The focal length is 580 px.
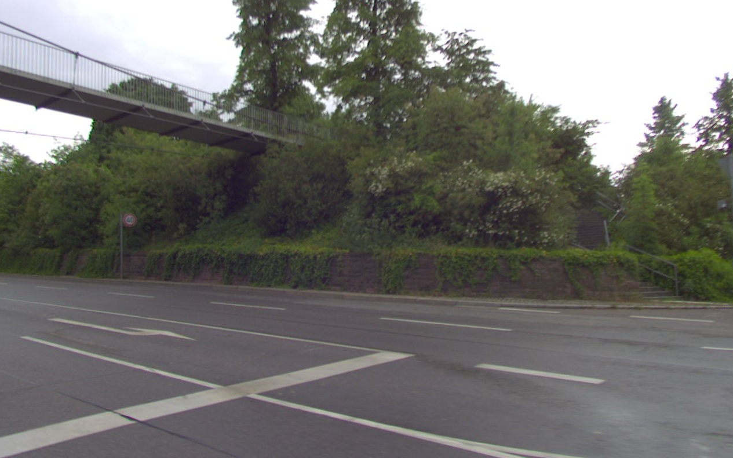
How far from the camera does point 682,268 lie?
63.5 feet

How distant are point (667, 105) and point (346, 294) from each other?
4121 cm

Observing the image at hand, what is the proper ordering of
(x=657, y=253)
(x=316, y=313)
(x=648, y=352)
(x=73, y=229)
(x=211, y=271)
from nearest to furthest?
(x=648, y=352)
(x=316, y=313)
(x=657, y=253)
(x=211, y=271)
(x=73, y=229)

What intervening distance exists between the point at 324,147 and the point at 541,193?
36.6 feet

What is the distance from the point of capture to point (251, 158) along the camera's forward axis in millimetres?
28265

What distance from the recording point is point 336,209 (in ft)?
74.1

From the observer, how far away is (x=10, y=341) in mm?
9486

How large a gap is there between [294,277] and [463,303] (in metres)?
6.60

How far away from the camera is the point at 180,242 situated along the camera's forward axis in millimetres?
26473

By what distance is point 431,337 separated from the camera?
10120 mm

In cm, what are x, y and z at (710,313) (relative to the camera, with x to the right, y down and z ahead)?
(784, 189, 1365)

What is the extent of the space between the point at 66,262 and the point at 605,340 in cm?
2943

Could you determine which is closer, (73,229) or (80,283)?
(80,283)

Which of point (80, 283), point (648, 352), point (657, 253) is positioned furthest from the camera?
point (80, 283)

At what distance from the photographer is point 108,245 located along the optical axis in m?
28.3

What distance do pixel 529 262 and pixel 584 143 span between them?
12272 millimetres

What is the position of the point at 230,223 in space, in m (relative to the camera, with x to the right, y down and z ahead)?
(-6.41, -0.27, 26.80)

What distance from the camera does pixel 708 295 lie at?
19151 millimetres

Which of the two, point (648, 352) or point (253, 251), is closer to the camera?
point (648, 352)

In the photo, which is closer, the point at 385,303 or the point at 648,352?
the point at 648,352

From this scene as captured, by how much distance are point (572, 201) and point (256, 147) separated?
14365 mm

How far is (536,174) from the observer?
705 inches

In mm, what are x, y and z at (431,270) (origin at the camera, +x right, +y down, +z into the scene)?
(1901, 1164, 16993)
